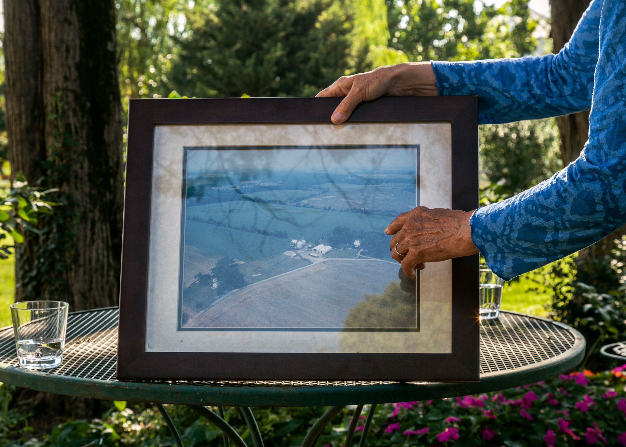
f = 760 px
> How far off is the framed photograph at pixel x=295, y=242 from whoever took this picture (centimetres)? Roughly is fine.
Approx. 111 cm
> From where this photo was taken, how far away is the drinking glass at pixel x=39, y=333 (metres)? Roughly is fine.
Approx. 1.21 m
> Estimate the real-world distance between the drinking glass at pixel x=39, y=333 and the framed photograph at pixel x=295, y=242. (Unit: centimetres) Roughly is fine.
Approx. 45 cm
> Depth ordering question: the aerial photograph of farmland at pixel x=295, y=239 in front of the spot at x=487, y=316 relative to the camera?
Yep
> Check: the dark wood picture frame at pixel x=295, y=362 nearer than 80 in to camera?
Yep
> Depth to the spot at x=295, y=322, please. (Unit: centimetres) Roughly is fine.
Approx. 108 cm
